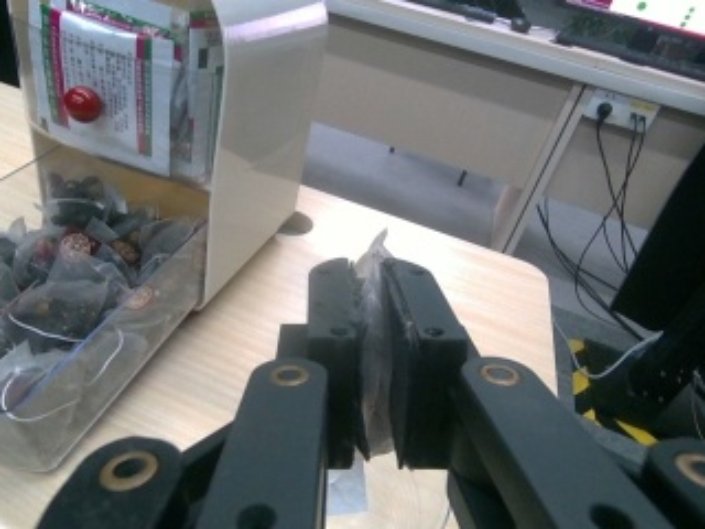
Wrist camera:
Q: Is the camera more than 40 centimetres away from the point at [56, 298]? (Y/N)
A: N
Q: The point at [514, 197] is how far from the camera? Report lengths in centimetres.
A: The range from the camera to the point at [514, 197] is 169.2 centimetres.
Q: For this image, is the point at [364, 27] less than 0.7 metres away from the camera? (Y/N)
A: N
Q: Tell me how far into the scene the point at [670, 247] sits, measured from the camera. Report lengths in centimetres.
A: In camera coordinates, the point at [670, 247] has a depth of 128.4 centimetres.
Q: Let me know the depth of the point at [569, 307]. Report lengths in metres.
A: Measured from the camera, the point at [569, 307] is 1.715 metres away.
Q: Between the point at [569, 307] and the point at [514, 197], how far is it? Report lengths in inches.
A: The segment joining the point at [514, 197] and the point at [569, 307] has a length of 16.9 inches.
